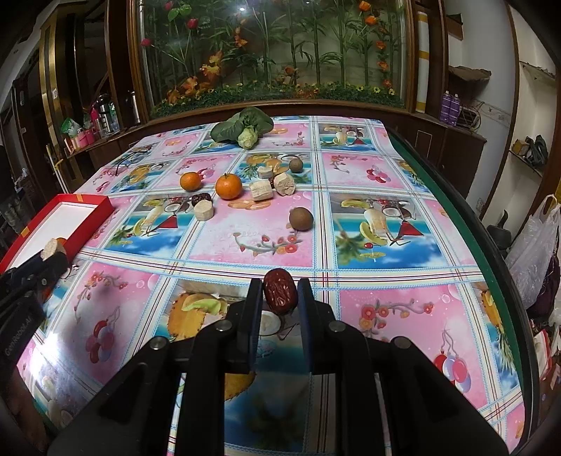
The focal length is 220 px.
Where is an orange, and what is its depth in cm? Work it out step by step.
Position in the image: (228, 187)
Opposite edges: (215, 186), (242, 186)
Size in the image = 242 − 215 = 27 px
True size ≈ 3.5 cm
Depth = focal length × true size ÷ size in the image = 220 × 3.5 ÷ 27 = 28.5 cm
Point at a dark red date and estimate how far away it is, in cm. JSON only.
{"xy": [281, 295], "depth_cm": 11.1}
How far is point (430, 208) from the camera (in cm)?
24.5
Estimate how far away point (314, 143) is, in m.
0.434
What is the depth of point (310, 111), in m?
1.101
